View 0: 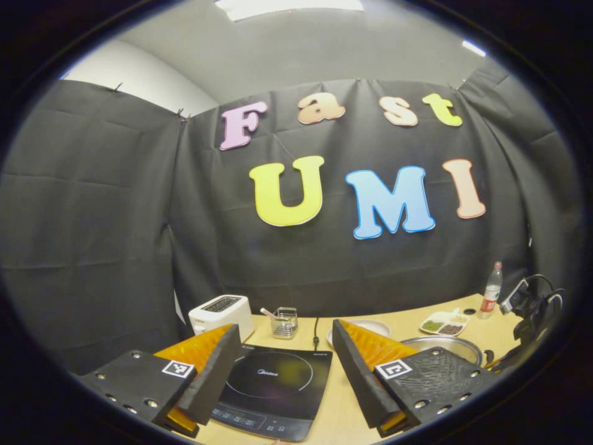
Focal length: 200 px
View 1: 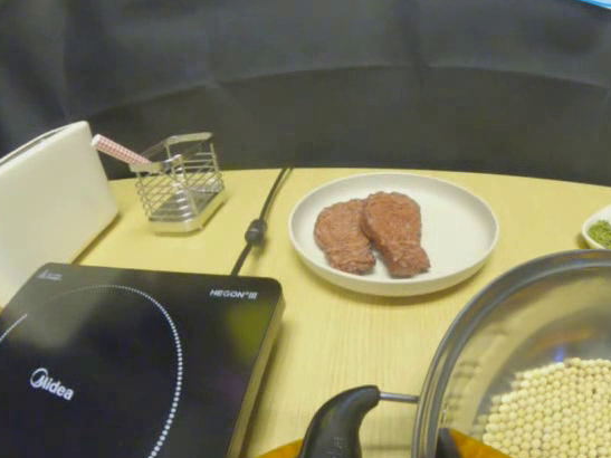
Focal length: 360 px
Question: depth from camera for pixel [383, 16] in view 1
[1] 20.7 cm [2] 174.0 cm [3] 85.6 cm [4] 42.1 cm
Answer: 4

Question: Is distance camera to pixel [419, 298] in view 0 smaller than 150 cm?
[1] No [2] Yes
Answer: 2

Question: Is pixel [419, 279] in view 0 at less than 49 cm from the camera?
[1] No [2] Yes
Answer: 1

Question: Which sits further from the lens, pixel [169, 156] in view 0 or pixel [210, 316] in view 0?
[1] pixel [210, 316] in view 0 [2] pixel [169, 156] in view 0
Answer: 2

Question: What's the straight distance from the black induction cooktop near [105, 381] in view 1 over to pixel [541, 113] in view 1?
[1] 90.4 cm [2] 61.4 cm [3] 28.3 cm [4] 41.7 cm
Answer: 2

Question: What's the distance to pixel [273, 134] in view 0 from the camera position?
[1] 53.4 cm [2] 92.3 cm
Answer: 2

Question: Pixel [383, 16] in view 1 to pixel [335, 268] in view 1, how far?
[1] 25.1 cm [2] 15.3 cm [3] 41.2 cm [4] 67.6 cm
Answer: 3

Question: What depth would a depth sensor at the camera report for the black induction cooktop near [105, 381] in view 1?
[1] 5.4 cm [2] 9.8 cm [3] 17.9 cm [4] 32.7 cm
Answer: 3

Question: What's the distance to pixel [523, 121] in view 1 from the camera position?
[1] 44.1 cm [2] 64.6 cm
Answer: 1

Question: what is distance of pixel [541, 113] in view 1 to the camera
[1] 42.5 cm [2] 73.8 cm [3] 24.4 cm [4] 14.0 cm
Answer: 1

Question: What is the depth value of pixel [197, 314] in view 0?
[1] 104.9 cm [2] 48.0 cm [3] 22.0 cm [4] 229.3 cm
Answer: 2

